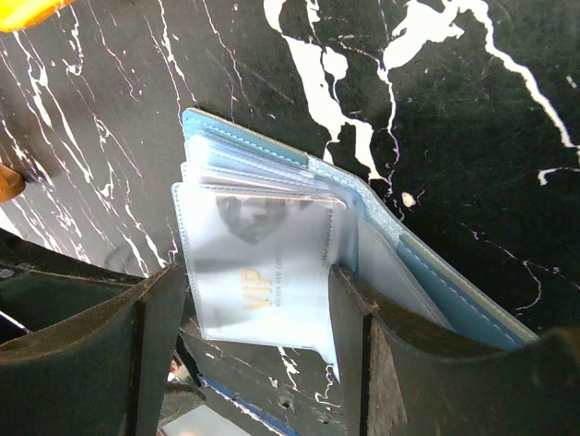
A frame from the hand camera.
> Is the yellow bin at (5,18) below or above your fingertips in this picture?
above
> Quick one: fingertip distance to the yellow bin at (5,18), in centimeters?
12.5 cm
